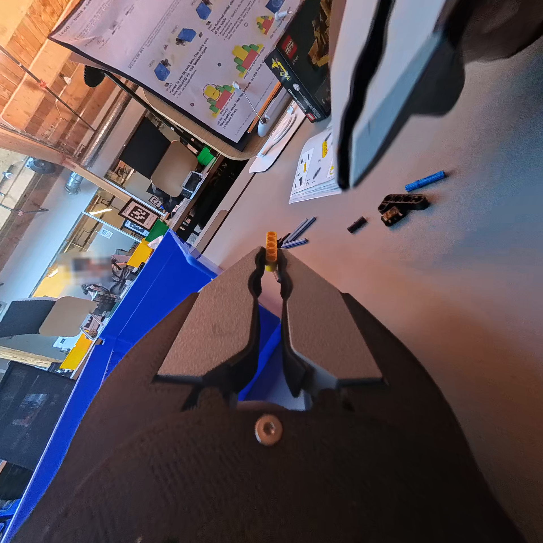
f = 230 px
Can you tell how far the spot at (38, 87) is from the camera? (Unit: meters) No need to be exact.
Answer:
3.82
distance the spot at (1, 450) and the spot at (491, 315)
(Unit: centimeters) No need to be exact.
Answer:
179
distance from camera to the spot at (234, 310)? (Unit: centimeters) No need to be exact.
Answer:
9
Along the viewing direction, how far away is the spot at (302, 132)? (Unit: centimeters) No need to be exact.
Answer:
44
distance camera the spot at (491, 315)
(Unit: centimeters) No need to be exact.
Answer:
10
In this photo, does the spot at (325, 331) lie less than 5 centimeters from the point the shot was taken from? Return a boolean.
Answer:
False
